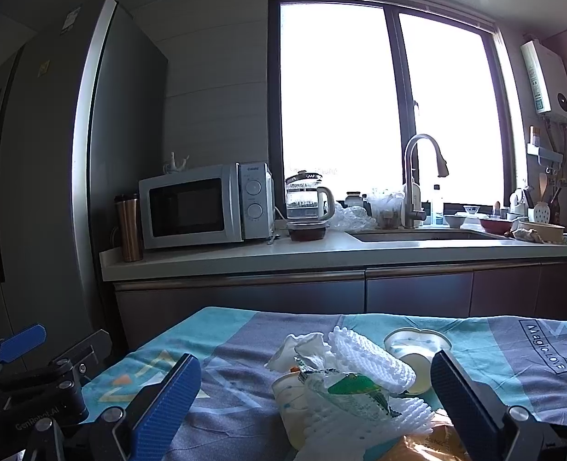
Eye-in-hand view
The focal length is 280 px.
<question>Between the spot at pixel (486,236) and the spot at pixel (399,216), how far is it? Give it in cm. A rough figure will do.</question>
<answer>40</answer>
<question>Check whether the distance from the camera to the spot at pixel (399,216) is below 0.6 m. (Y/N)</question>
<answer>N</answer>
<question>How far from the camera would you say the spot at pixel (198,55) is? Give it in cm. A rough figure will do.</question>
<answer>121</answer>
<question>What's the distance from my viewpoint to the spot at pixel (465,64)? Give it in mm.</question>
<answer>1296</answer>
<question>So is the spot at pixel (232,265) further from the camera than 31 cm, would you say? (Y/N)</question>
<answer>Y</answer>
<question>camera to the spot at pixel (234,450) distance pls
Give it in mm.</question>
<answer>195</answer>
